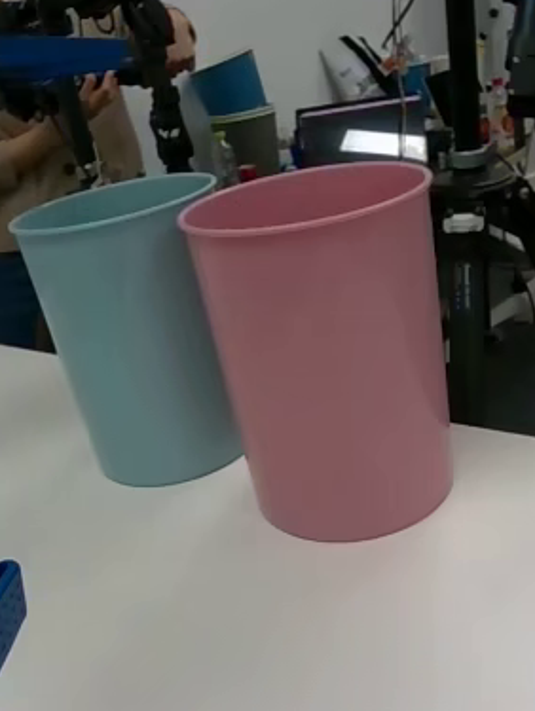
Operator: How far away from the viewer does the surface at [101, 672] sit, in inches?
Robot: roughly 16.7 in
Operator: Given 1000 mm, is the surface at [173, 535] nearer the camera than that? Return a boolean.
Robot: true
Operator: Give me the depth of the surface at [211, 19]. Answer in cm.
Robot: roughly 224.1 cm
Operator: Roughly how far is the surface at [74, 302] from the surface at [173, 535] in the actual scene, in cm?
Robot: roughly 18.0 cm
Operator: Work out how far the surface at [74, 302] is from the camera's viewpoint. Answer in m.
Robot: roughly 0.537 m
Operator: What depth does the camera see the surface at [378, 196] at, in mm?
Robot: roughly 522 mm
